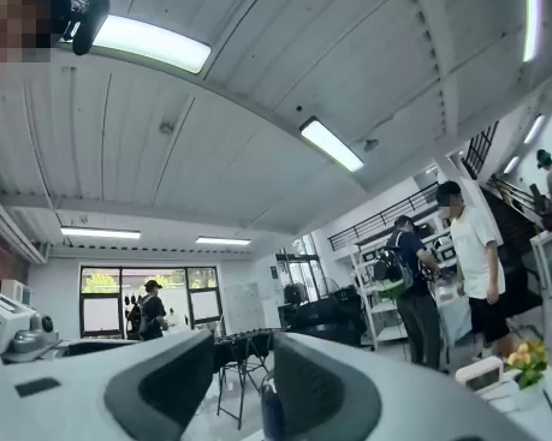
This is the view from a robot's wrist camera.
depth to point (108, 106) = 104 centimeters.
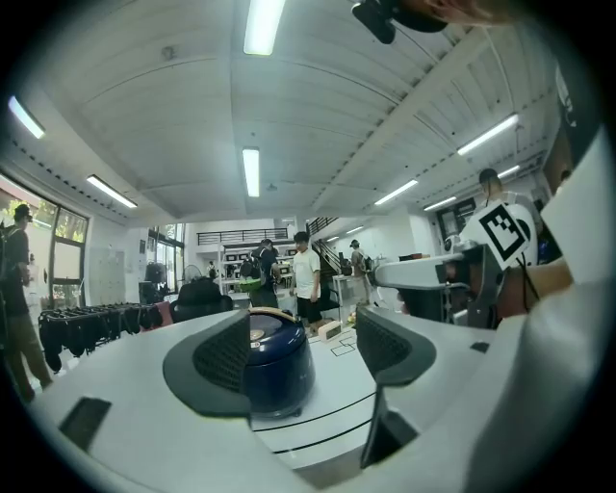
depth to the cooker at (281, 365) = 25 centimeters.
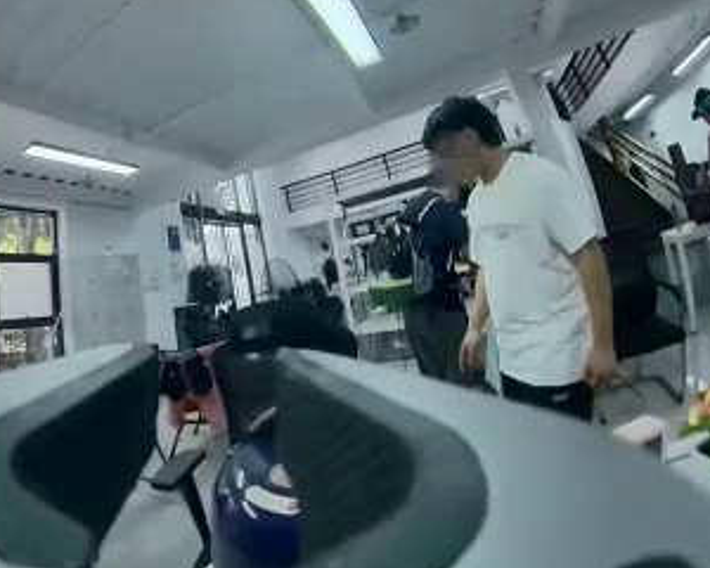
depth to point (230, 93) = 258 centimeters.
